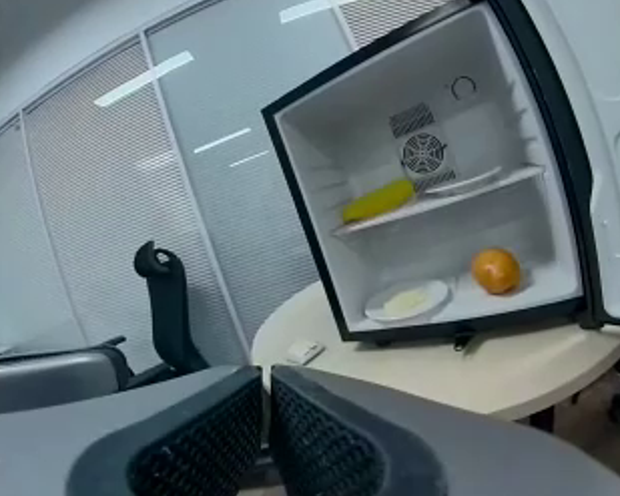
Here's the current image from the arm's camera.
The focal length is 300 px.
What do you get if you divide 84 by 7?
It's 12

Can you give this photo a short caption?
Open mini fridge on a round table

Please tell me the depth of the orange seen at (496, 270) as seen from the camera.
From the viewpoint of this photo, the orange seen at (496, 270) is 42.7 cm away.

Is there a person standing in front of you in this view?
No, there is no person in view.

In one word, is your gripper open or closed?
Closed

